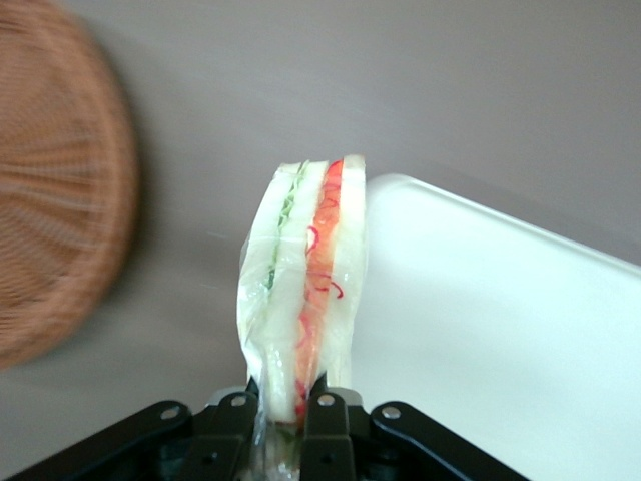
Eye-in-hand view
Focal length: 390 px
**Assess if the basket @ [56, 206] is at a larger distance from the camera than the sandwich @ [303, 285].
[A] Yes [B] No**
A

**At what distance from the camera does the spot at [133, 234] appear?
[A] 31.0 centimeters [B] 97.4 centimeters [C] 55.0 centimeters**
A

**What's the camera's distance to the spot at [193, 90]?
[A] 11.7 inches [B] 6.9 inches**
A

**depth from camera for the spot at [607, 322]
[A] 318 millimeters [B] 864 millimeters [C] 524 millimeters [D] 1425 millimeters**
A

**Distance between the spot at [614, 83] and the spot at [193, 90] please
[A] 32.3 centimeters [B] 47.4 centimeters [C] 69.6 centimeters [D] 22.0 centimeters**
A

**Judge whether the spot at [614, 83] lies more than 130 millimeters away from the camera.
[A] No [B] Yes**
B

